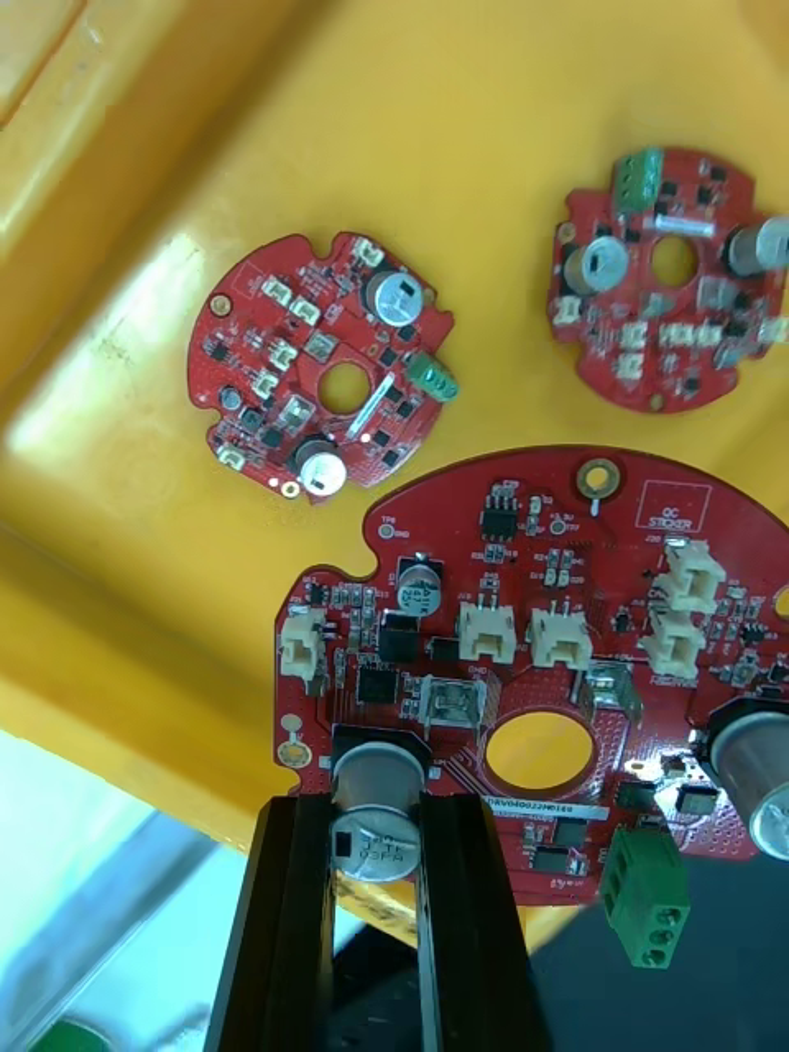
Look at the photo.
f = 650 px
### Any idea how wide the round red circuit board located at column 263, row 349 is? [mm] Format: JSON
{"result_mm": 90}

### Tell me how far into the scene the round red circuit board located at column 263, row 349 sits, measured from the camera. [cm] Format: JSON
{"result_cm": 21.4}

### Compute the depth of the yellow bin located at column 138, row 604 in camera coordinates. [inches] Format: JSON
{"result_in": 10.0}

